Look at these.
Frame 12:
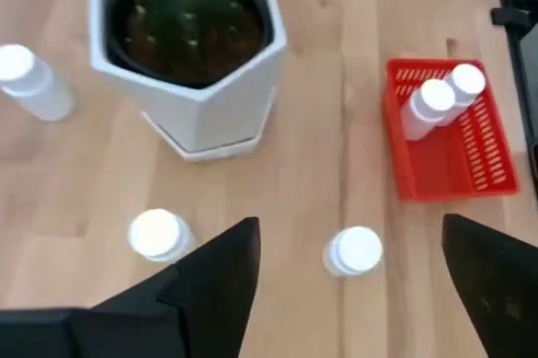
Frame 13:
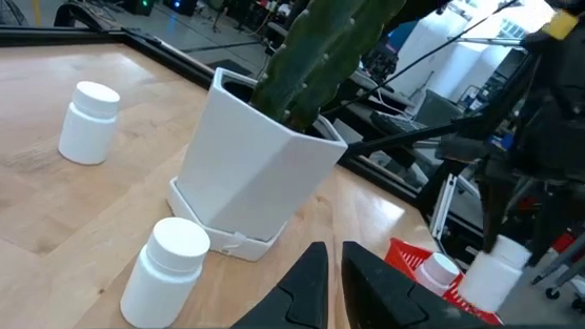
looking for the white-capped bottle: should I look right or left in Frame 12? left
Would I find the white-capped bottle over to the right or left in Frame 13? left
